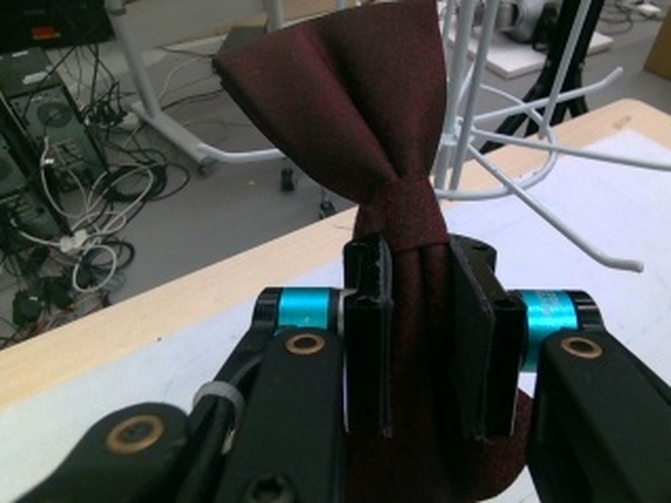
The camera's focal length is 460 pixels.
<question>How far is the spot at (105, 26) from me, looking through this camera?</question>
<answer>About 239.5 cm</answer>
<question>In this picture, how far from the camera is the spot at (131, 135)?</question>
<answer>About 178.8 cm</answer>
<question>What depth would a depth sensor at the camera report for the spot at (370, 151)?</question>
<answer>About 11.2 cm</answer>
